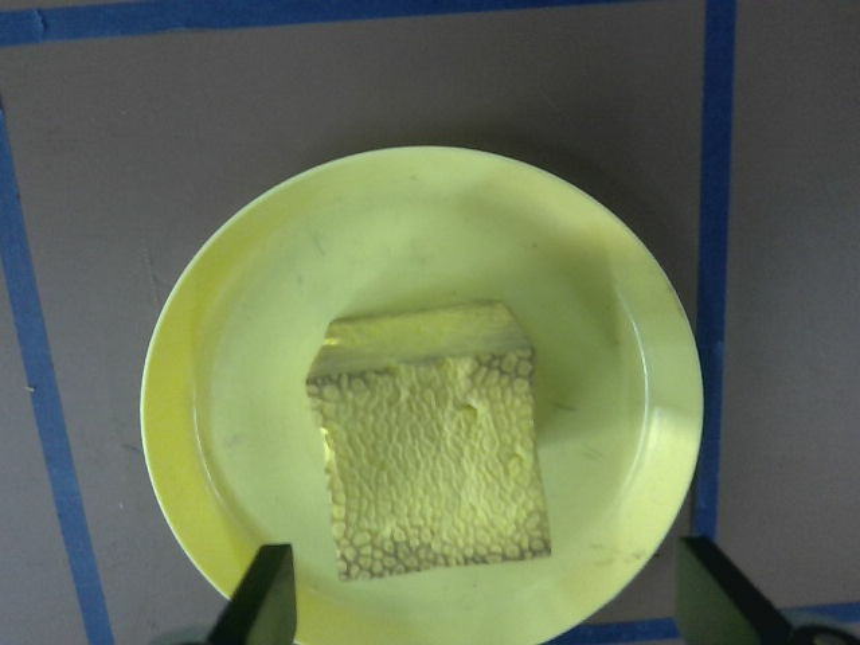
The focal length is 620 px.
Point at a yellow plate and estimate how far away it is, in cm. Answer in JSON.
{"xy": [398, 229], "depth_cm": 20.7}
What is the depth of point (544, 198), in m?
0.20
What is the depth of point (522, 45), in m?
0.20
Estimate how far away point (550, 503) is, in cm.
23.1
